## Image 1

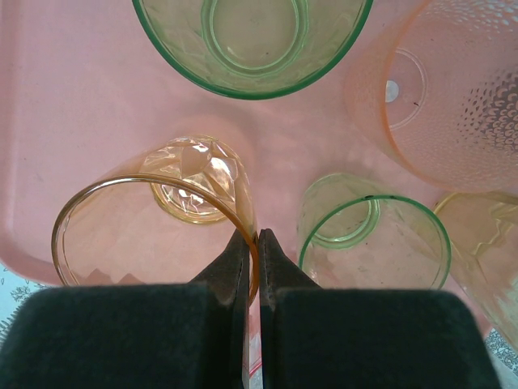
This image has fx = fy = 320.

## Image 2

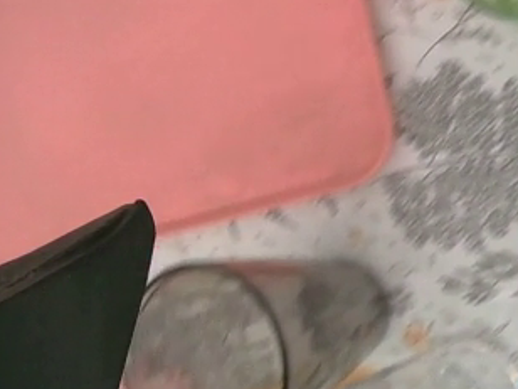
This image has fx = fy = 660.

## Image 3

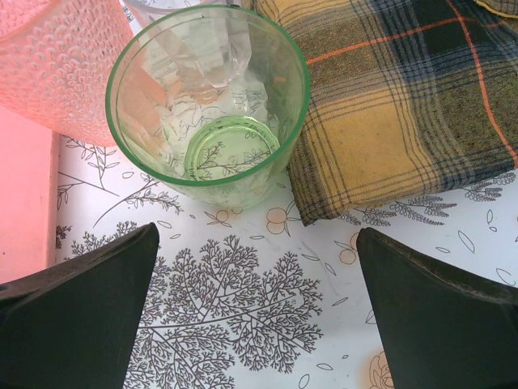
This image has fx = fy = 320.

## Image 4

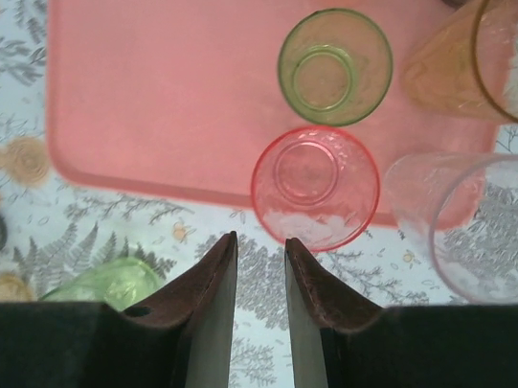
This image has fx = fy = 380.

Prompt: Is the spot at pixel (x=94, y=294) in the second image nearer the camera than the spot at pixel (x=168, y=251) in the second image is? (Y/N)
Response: Y

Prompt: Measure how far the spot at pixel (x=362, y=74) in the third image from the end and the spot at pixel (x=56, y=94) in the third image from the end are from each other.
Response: Roughly 0.252 metres.

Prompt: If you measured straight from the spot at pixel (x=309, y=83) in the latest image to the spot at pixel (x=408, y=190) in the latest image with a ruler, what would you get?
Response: Estimated: 0.125 metres.

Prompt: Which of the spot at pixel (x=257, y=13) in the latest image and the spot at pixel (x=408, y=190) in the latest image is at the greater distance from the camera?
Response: The spot at pixel (x=257, y=13) in the latest image lies farther out.

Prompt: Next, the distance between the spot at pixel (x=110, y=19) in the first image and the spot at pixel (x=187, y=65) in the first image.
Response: It comes to 0.110 metres.

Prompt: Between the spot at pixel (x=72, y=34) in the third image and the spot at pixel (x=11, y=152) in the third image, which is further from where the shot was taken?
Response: The spot at pixel (x=11, y=152) in the third image sits farther back.

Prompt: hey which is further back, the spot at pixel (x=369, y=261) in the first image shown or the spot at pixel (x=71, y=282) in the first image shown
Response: The spot at pixel (x=369, y=261) in the first image shown, I'd say.

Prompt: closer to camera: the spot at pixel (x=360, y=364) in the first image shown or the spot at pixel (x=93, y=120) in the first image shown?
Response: the spot at pixel (x=360, y=364) in the first image shown

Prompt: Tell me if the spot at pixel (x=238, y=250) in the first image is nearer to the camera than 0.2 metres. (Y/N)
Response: Y

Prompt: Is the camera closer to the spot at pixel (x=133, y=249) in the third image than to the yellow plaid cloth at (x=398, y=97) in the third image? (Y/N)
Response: Y

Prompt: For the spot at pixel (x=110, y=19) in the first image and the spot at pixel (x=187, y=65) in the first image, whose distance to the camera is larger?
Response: The spot at pixel (x=110, y=19) in the first image, it's more distant.

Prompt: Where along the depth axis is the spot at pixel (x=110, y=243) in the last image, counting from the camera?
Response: Depth: 0.356 metres.

